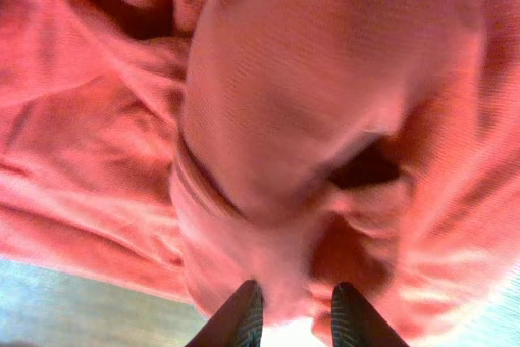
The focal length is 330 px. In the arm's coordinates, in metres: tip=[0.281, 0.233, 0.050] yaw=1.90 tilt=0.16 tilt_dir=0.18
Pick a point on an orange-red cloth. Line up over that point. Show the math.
Orange-red cloth: at (399, 121)
Going straight down, the gripper lands at: (296, 258)
Error right in the image ≈ 0.028 m
Error up in the image ≈ 0.043 m
Image right, in the arm's axes = (cos(yaw), sin(yaw)) = (cos(1.90), sin(1.90)) = (-0.323, 0.946)
Image up, in the arm's axes = (-sin(yaw), cos(yaw)) = (-0.946, -0.323)
Move = error right × image right + error up × image up = 0.028 × (-0.323, 0.946) + 0.043 × (-0.946, -0.323) = (-0.050, 0.013) m
New position = tip + move = (0.281, 0.233) + (-0.050, 0.013) = (0.231, 0.246) m
Distance to move = √((-0.050)² + 0.013²) = 0.052 m
Already lined up (within 0.02 m)? 0.052 ≥ 0.02, so no
